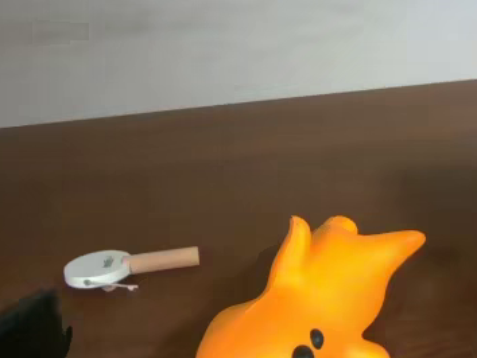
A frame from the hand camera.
Q1. Told to pick the object farther right in the photo, which should the robot choose: the orange toy or the tan wooden handle?
A1. The orange toy

Q2. Suppose I flip the picture like a mirror. Where does the tan wooden handle land relative to the orange toy: right or left?
A2. Right

Q3. If a cord tied at the lens exactly reached the orange toy, would it be too short for the tan wooden handle?
A3. Yes

Q4. Compared with the orange toy, does the tan wooden handle need the focus ring turned more toward infinity?
A4. Yes

